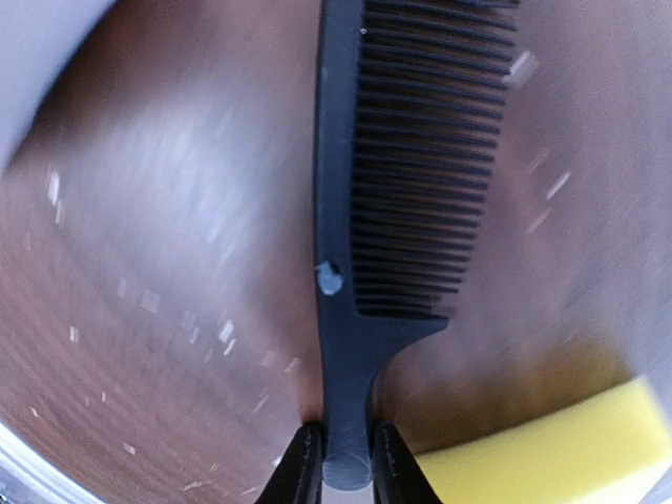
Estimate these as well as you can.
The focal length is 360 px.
If the arm picks up objects in order from the right of the image to the left, which does it grab first, the yellow sponge block at (601, 450) or the black comb?

the yellow sponge block

If a visual-servo error is the yellow sponge block at (601, 450)'s pixel position minus the black comb's, does the x part of that error point left or right?

right

Suppose someone stood far beyond both objects, looking straight back toward the camera. Which would be farther from them, the black comb or the yellow sponge block at (601, 450)?

the black comb

After rotating the image 180 degrees, would the yellow sponge block at (601, 450) be shown lower than the black comb?

no

Calling sorted(objects, key=lambda o: o.y) on pixel coordinates with y pointing down, which is last, the yellow sponge block at (601, 450) or the black comb?

the yellow sponge block

